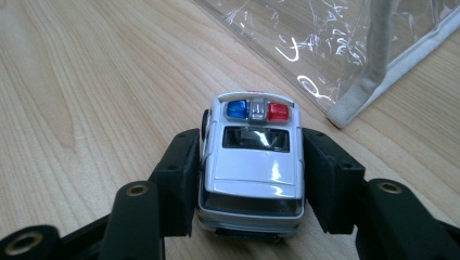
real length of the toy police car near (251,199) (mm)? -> 50 millimeters
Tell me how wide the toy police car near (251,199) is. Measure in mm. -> 32 millimeters
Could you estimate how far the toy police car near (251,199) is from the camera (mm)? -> 72 millimeters
